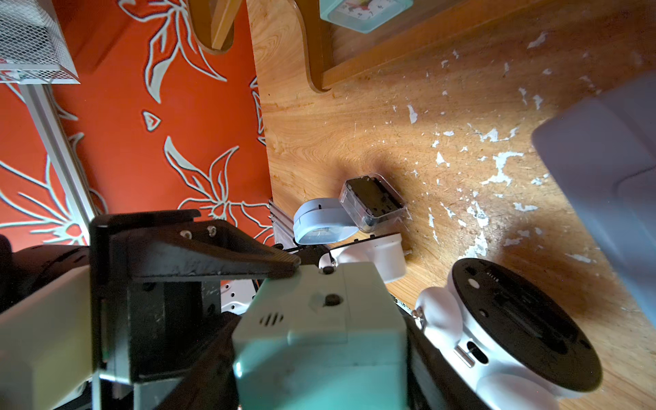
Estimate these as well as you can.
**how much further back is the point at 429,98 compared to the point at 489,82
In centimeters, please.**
4.3 cm.

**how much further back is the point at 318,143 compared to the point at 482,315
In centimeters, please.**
27.0 cm.

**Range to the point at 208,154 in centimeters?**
63.0 cm.

